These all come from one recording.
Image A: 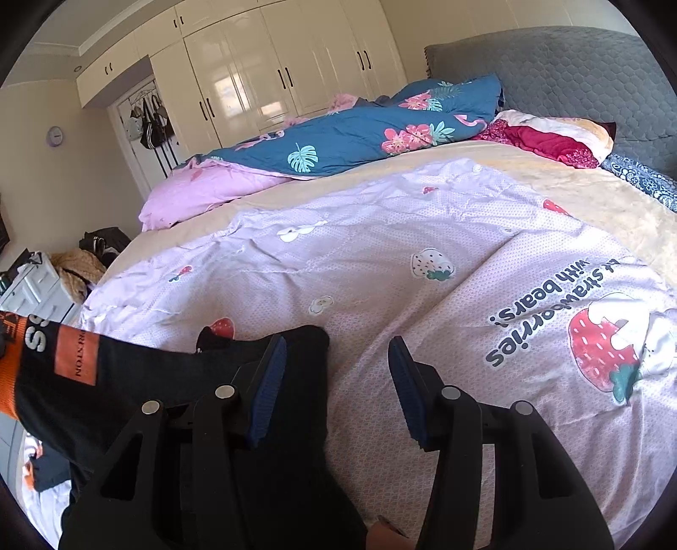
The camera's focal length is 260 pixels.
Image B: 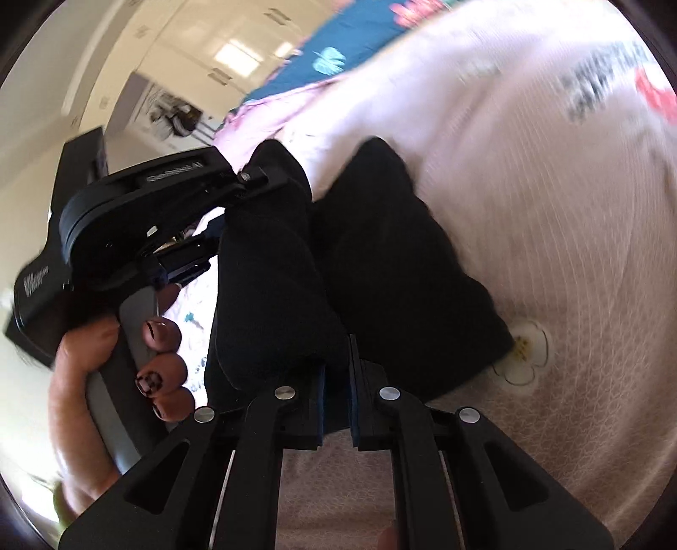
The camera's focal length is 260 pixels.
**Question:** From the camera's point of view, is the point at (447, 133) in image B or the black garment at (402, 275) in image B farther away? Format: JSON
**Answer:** {"estimate": "point at (447, 133) in image B"}

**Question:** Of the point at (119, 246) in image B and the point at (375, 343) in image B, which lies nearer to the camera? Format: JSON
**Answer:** {"estimate": "point at (119, 246) in image B"}

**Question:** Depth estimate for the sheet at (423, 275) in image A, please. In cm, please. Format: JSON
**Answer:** {"estimate_cm": 30.4}

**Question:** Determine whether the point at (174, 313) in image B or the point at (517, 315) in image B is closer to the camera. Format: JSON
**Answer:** {"estimate": "point at (517, 315) in image B"}

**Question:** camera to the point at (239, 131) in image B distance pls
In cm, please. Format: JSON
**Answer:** {"estimate_cm": 97.7}

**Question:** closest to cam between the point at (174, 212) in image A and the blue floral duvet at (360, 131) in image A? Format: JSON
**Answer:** {"estimate": "blue floral duvet at (360, 131) in image A"}

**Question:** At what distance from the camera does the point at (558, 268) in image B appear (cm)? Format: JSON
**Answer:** {"estimate_cm": 8.9}

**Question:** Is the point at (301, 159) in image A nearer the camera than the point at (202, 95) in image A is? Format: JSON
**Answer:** {"estimate": true}

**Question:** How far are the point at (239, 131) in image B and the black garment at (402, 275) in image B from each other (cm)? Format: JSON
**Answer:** {"estimate_cm": 116.6}

